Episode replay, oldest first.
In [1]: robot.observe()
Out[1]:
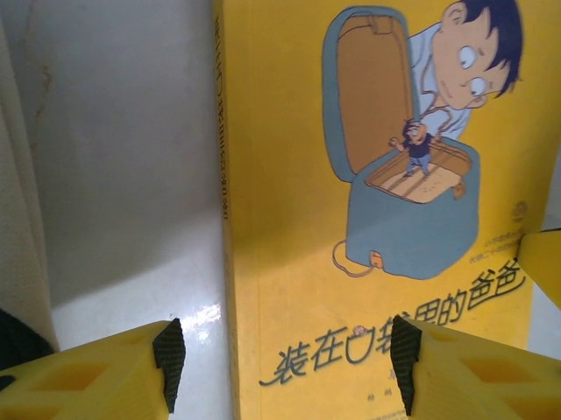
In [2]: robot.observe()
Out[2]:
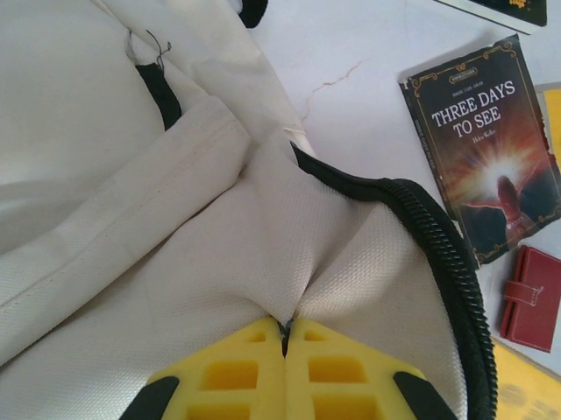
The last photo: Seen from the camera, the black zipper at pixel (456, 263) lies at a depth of 84 millimeters.
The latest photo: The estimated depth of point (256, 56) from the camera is 249 millimeters.
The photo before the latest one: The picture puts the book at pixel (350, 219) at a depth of 125 millimeters.
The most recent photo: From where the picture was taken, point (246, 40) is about 247 millimeters away.
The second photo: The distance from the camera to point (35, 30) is 234 millimeters.
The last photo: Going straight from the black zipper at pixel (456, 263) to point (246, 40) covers 222 millimeters.
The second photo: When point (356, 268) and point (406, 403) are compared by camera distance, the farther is point (356, 268).
